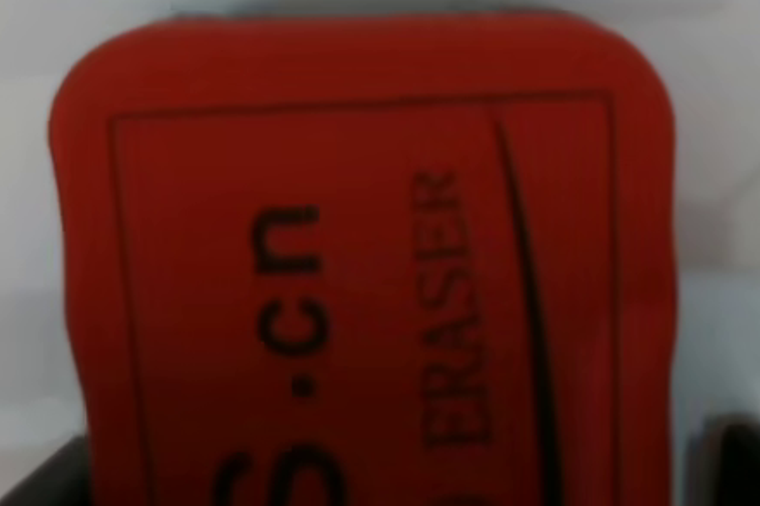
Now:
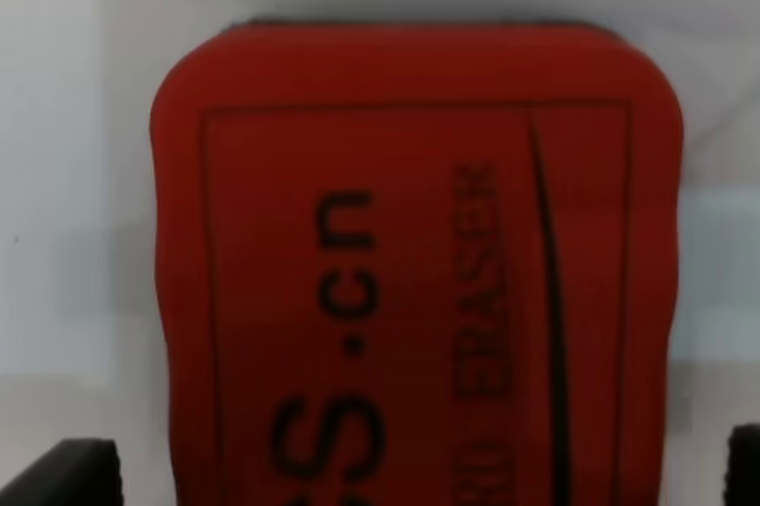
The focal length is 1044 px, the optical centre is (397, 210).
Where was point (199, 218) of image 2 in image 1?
moved
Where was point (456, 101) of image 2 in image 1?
moved
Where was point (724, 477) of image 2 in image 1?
on the gripper
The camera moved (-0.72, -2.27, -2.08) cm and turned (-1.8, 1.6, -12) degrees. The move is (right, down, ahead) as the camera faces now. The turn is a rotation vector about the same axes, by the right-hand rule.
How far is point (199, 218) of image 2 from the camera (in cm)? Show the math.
Match in image 1: it moved, so can't triangulate
Depth by eye ≈ 11.0 cm
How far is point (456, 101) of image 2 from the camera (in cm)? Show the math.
Match in image 1: it moved, so can't triangulate
Depth by eye ≈ 10.8 cm
